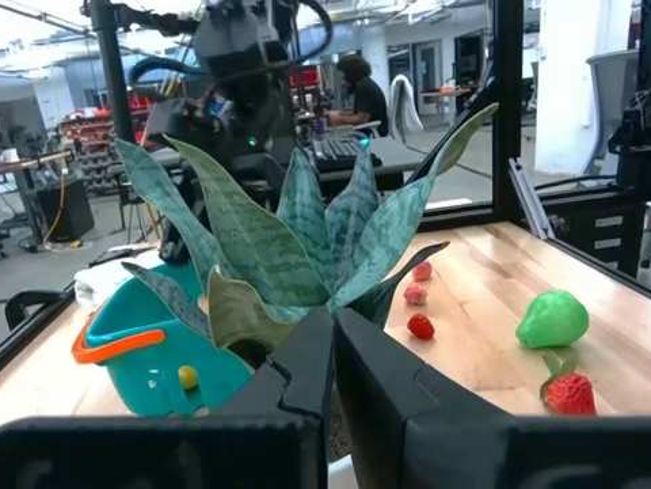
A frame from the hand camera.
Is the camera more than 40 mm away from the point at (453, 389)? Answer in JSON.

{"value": true}

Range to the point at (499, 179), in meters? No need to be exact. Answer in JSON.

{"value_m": 0.77}

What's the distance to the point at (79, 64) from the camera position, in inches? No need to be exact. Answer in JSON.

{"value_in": 163}

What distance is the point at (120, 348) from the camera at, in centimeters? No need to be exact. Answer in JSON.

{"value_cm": 33}

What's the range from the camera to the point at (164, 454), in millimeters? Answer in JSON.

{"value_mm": 34}

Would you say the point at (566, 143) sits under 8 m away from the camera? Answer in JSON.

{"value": true}

